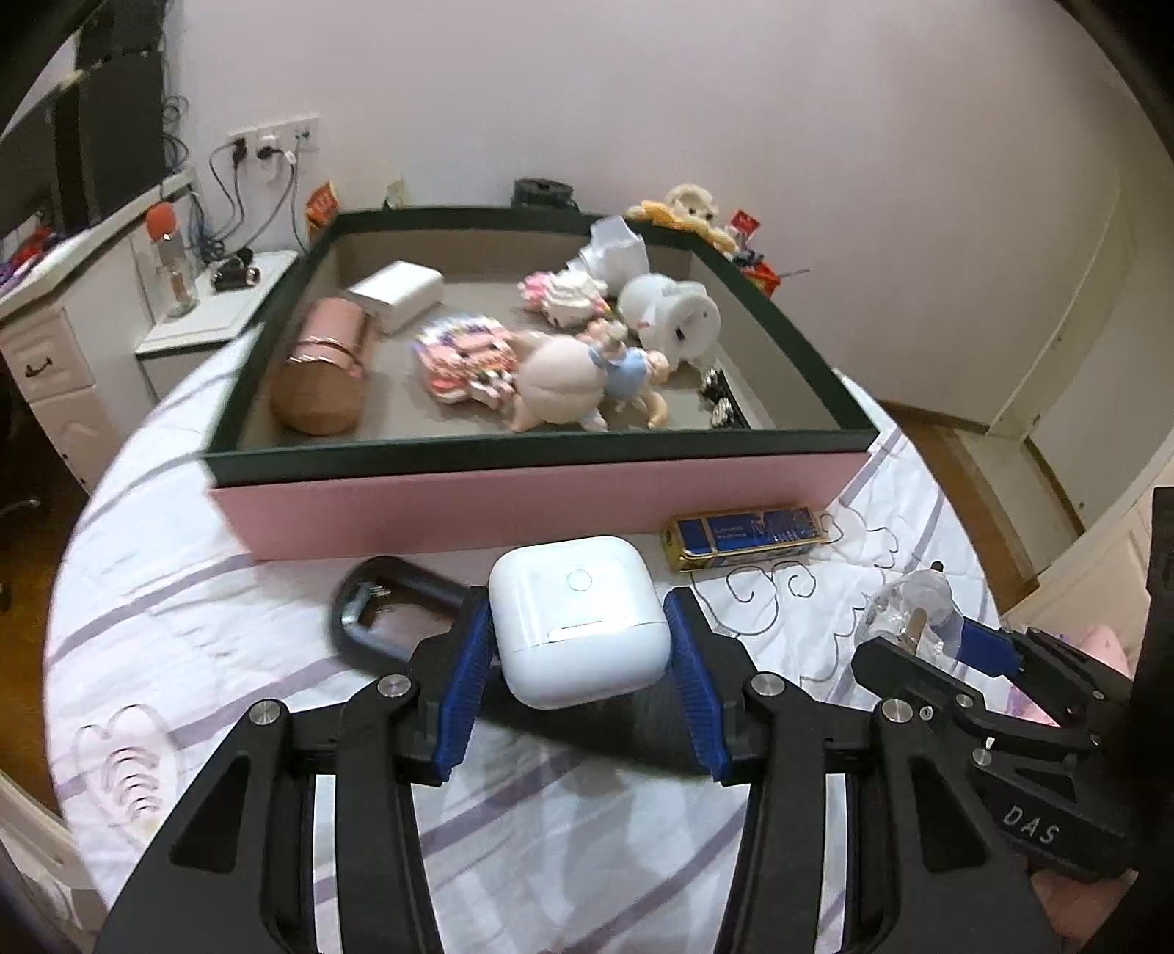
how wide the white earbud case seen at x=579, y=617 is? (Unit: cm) approximately 4.0 centimetres
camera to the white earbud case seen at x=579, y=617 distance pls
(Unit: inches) approximately 4.0 inches
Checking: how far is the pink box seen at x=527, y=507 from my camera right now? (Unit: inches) approximately 6.2 inches
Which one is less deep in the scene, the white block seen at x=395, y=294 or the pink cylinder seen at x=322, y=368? the pink cylinder
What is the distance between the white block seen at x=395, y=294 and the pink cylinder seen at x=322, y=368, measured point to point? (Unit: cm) approximately 9.7 centimetres
